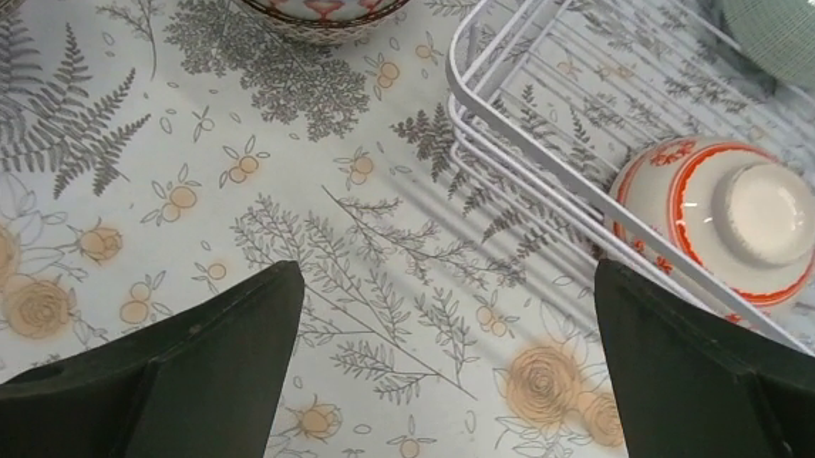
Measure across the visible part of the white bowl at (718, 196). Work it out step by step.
Actual size: about 9.5 cm
Opposite edges: (652, 148), (812, 267)
Size in the image = sqrt((812 - 652)^2 + (267 - 148)^2) = 199 px
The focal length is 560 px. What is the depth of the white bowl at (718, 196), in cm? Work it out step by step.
Depth = focal length * actual size / size in the image = 560 * 9.5 / 199 = 26.7 cm
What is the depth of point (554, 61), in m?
0.35
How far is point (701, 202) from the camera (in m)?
0.26
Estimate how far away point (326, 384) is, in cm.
27.8
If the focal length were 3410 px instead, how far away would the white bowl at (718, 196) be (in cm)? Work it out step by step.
Depth = focal length * actual size / size in the image = 3410 * 9.5 / 199 = 162.8 cm
